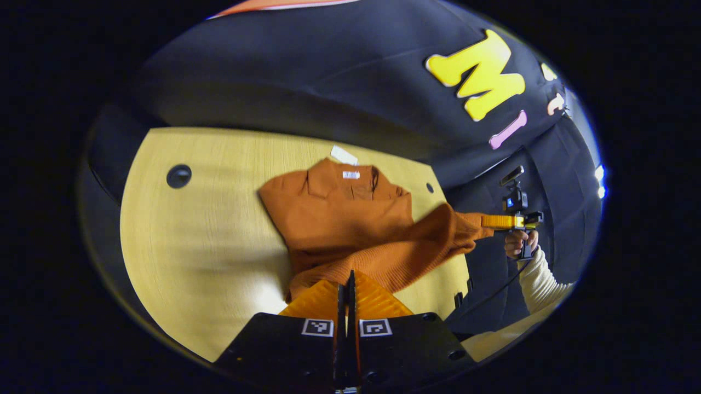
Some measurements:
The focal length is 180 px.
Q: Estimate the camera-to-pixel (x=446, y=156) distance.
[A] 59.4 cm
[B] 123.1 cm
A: A
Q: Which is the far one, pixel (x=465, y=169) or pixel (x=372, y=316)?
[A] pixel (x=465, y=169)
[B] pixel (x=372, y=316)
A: A
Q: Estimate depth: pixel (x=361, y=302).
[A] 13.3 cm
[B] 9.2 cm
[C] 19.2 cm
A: B
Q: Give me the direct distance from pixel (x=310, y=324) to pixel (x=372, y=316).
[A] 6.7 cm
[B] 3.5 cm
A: B
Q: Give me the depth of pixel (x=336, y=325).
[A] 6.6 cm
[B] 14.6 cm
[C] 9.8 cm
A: A
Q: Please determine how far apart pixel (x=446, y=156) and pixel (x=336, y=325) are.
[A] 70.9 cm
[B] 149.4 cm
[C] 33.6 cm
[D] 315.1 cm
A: A
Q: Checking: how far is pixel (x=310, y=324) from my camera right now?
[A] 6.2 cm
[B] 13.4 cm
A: A
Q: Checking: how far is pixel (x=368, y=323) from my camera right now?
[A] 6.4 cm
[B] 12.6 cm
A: A
